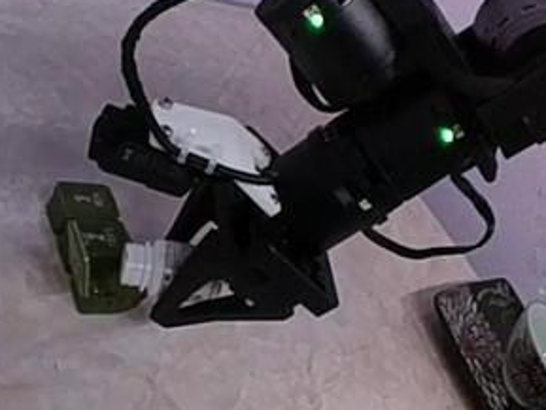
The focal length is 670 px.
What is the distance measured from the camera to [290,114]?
730 mm

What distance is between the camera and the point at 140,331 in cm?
39.9

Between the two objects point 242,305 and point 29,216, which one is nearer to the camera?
point 242,305

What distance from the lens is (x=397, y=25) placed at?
29.1cm

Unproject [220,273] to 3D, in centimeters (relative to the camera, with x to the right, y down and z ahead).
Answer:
(-2.8, 3.6, 35.0)

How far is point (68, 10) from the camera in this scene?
599 mm

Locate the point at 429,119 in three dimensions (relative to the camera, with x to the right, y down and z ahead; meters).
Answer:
(0.074, -0.039, 0.308)

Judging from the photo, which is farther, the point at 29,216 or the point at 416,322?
the point at 416,322

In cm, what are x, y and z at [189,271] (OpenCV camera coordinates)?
(-4.4, 3.6, 35.6)

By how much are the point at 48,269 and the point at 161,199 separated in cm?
12.6

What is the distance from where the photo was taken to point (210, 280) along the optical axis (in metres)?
0.36

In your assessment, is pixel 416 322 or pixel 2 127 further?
pixel 416 322

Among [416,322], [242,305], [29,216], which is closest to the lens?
[242,305]

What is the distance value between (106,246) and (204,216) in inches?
2.48

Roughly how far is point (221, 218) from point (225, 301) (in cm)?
5.7

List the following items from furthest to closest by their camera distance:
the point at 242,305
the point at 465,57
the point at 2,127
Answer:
the point at 2,127 → the point at 242,305 → the point at 465,57

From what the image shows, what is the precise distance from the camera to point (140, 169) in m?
0.31

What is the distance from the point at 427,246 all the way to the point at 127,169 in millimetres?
480

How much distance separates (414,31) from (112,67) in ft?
1.17

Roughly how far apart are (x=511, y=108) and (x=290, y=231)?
0.416ft

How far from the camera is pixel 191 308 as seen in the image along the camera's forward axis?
1.235 feet

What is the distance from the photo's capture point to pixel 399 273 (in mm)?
645

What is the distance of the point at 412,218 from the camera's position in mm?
742
